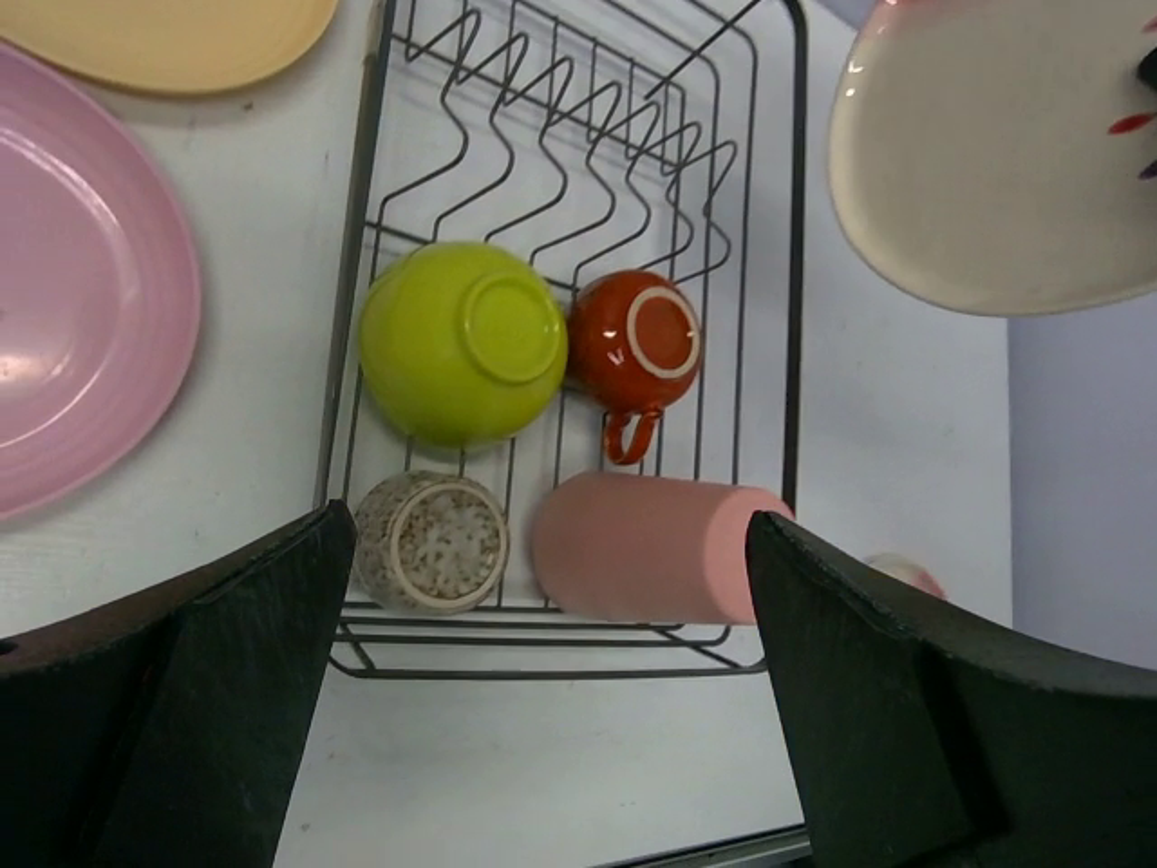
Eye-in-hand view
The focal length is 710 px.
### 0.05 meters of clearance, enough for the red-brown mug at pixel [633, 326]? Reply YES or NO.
NO.

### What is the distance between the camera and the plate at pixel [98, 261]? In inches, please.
12.1 inches.

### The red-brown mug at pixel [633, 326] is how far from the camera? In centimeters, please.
37.5 centimeters.

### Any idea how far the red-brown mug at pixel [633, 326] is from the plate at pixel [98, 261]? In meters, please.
0.251 meters.

